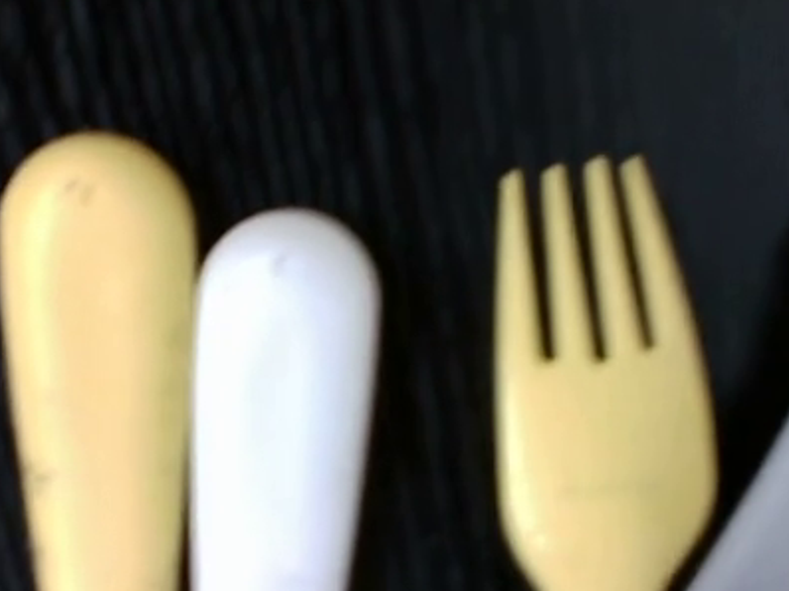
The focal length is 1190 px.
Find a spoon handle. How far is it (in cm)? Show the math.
Position in the image: (94, 211)
Opposite edges: (26, 509), (181, 509)
Apparent span = 181 - 26 = 155 px
Actual span ~ 1.9 cm
Depth = focal length * actual span / apparent span = 1190 * 1.9 / 155 = 14.6 cm
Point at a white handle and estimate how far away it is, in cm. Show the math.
Position in the image: (288, 296)
Opposite edges: (193, 544), (352, 554)
Apparent span = sqrt((352 - 193)**2 + (554 - 544)**2) = 159 px
Actual span ~ 2.0 cm
Depth = focal length * actual span / apparent span = 1190 * 2.0 / 159 = 15.0 cm
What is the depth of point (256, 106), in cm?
14.2
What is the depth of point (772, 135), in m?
0.149
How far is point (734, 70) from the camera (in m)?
0.147
